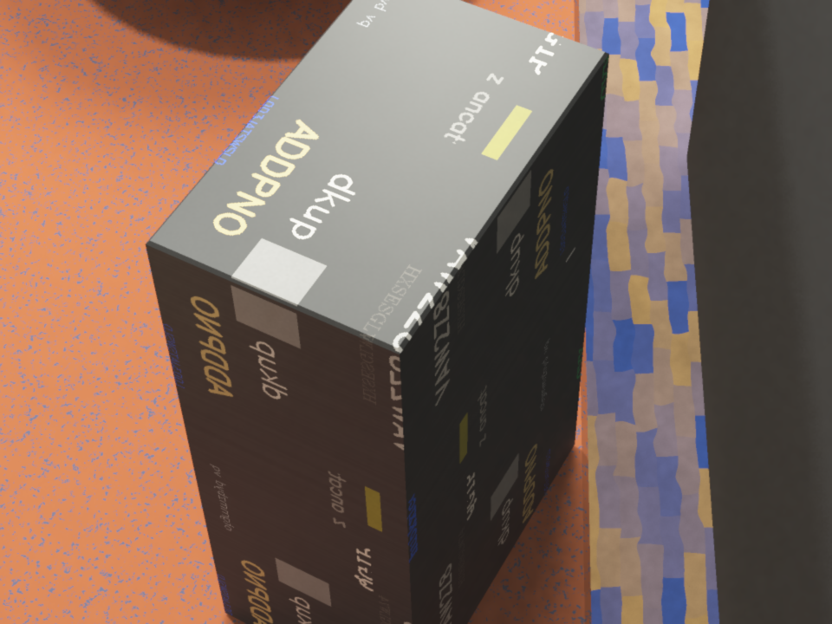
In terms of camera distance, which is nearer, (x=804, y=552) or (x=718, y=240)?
(x=804, y=552)

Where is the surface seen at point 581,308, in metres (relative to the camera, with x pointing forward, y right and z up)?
(0.472, 0.044, 0.001)

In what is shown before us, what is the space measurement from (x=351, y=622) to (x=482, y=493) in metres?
0.05

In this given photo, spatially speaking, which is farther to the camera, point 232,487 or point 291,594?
point 291,594

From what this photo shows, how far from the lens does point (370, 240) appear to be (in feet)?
1.21

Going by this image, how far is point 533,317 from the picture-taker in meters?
0.43

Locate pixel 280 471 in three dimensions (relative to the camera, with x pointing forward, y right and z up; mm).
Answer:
(414, -32, -37)

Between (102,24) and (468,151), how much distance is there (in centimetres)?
30.0

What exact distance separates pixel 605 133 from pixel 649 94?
0.07 metres

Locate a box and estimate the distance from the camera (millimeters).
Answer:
[386, 313], 357 millimeters

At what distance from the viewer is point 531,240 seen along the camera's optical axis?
1.326 ft

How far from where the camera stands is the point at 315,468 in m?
0.41

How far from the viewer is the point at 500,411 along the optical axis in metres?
0.44

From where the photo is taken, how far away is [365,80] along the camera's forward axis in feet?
1.31

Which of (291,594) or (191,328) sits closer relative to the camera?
(191,328)

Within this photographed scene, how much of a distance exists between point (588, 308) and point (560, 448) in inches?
41.81

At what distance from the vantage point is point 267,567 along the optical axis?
45.8 centimetres

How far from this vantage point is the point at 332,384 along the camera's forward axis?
0.37 meters
